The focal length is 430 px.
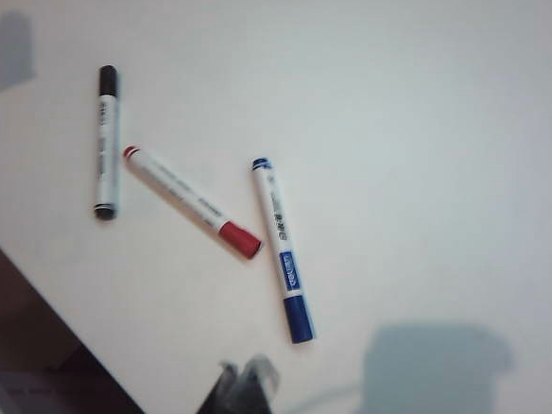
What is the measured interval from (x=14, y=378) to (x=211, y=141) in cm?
51.7

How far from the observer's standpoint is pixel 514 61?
0.36 m

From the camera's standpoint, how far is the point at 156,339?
325 millimetres

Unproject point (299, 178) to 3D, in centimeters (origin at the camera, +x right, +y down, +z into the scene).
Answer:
(1.9, -2.4, 35.2)

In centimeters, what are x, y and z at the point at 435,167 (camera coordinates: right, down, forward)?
(12.7, -3.1, 34.1)

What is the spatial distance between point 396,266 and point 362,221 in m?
0.04

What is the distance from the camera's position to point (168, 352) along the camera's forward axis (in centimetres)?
32.1

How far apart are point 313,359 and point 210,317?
0.08 meters

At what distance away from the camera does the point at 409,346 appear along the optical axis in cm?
30.2

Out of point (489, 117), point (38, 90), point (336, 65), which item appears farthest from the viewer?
point (38, 90)

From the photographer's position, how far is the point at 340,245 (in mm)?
330

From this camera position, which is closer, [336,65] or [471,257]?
[471,257]

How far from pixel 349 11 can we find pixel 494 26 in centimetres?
12.9

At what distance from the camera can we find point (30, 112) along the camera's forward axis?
16.07 inches

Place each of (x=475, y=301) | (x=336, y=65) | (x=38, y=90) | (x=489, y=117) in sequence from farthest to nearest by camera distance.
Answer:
(x=38, y=90) > (x=336, y=65) > (x=489, y=117) > (x=475, y=301)

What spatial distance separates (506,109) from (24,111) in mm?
430

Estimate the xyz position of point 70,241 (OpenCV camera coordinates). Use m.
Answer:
(-0.170, 0.028, 0.360)

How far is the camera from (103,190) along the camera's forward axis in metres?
0.36

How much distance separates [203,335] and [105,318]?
0.261 feet

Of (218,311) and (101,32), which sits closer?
(218,311)

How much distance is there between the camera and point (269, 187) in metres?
0.35

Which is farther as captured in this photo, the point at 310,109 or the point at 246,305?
the point at 310,109

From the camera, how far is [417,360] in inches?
11.75
